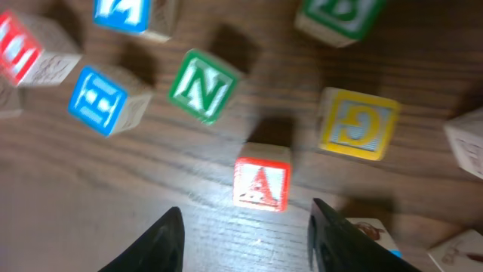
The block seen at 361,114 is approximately 3.2cm in width.
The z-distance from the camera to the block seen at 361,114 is 11.5cm.
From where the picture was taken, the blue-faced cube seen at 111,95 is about 13.5cm away.
